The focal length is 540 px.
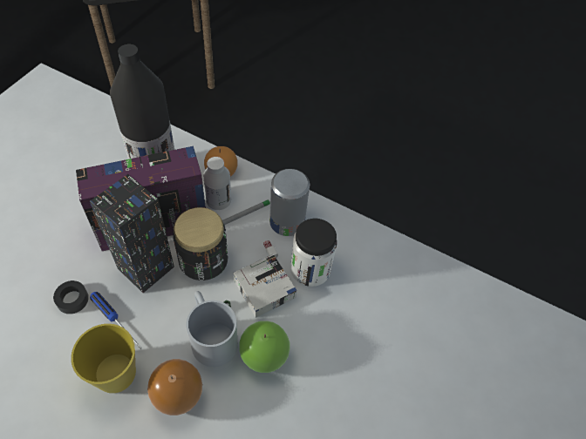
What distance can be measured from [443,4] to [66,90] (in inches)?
78.93

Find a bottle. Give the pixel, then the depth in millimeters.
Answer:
(217, 184), 972 millimeters

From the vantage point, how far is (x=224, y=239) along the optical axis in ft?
2.933

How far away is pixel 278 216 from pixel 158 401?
369 mm

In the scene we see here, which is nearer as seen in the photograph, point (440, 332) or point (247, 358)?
point (247, 358)

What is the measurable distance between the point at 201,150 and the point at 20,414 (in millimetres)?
588

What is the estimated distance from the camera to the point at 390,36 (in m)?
2.466

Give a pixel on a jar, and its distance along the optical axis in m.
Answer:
[313, 252], 0.860 m

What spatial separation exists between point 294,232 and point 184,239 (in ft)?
0.725

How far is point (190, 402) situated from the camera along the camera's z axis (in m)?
0.775

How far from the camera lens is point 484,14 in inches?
102.02

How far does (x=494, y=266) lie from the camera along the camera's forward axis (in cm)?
180.3

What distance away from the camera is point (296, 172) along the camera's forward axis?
0.941 meters

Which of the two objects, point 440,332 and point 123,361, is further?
point 440,332

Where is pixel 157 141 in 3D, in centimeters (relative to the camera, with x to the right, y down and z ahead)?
(-23.5, -13.5, 92.9)

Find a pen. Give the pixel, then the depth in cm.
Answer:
(246, 212), 102.4 cm

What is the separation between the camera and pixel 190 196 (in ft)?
3.018

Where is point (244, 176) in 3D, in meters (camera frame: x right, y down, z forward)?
(-0.097, -0.086, 1.086)

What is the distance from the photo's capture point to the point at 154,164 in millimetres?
888
